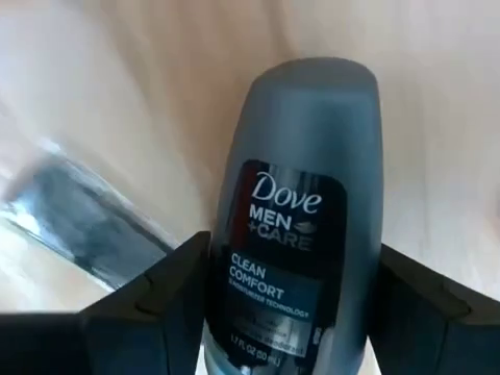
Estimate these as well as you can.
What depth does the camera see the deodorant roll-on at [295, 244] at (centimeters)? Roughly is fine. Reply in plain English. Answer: Close to 7 centimeters.
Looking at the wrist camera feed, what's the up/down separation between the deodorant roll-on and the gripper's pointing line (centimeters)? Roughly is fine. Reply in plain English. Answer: Nudge it 2 centimeters up.
